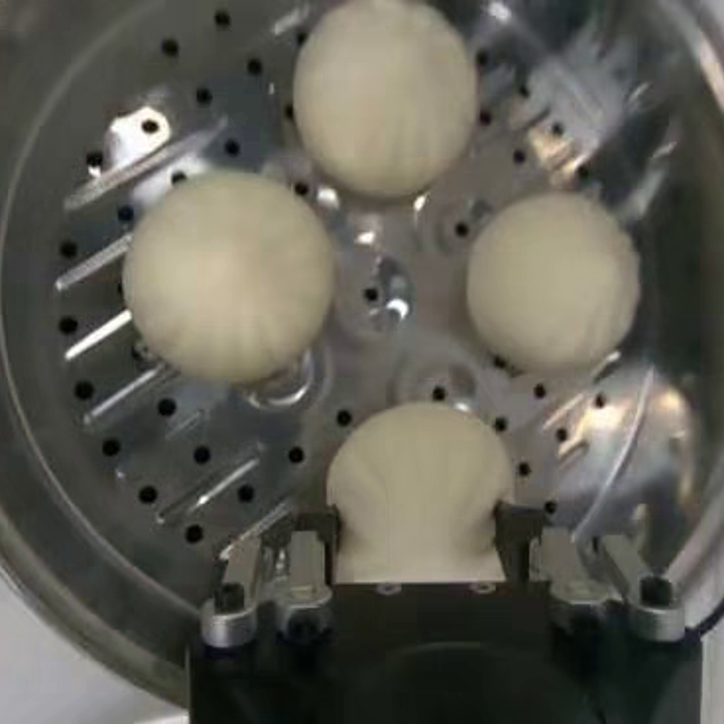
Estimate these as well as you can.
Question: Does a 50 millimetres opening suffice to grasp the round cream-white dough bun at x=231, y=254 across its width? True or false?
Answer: false

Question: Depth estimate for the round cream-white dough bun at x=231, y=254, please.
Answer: The depth is 214 millimetres.

